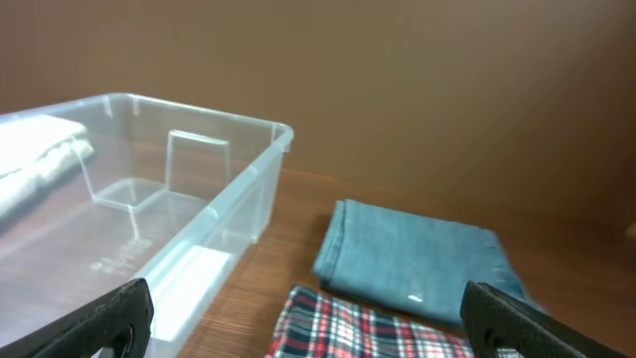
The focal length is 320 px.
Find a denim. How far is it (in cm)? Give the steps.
Location: (400, 259)
Edge pixels: (326, 236), (526, 294)
Apparent size = √((526 - 326)² + (294 - 236)²) = 208 px
Actual size ≈ 22.5 cm
Distance = focal length · actual size / apparent size = 320 · 22.5 / 208 = 34.6 cm
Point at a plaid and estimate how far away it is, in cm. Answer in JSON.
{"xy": [328, 327], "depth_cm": 26.7}
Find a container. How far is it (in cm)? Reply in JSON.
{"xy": [140, 174], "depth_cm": 49.7}
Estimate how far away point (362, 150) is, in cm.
60.6
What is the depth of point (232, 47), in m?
0.557
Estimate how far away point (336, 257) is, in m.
0.363
